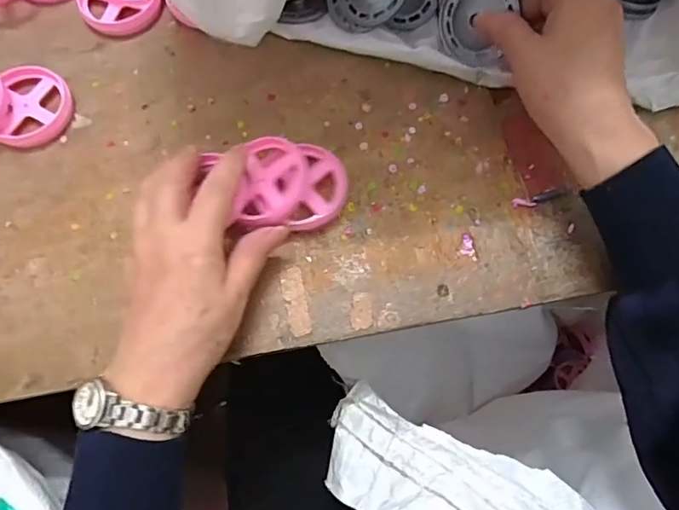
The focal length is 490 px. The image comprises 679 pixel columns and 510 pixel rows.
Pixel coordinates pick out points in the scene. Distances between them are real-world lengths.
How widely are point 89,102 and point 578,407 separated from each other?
517 millimetres

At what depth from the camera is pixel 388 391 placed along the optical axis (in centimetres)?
62.3

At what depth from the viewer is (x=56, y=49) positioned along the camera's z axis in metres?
0.412

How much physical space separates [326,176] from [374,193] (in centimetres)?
3.6

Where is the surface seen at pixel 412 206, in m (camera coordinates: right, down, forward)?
(0.053, -0.034, 0.356)

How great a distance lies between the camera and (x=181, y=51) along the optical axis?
0.406m

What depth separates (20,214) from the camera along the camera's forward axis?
0.361m

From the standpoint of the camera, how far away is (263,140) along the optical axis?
34.4cm

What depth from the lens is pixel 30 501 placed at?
337mm

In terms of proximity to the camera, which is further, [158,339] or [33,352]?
[33,352]

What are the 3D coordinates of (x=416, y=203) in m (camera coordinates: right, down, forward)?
(0.056, -0.037, 0.357)

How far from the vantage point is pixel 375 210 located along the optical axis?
356mm

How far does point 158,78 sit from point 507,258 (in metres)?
0.301

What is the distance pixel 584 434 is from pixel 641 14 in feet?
1.159

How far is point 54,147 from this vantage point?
381 millimetres

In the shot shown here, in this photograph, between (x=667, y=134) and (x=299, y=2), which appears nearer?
(x=667, y=134)

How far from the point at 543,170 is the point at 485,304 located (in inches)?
4.51

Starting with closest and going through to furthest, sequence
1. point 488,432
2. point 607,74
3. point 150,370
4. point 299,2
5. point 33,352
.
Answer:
1. point 150,370
2. point 607,74
3. point 33,352
4. point 299,2
5. point 488,432

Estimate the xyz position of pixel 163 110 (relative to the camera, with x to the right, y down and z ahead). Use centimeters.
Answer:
(-13.5, -11.0, 38.9)

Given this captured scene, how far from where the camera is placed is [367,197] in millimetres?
359

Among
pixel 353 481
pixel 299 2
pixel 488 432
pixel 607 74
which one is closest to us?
pixel 607 74

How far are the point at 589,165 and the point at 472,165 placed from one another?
91 millimetres

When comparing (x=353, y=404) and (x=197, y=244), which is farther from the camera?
(x=353, y=404)
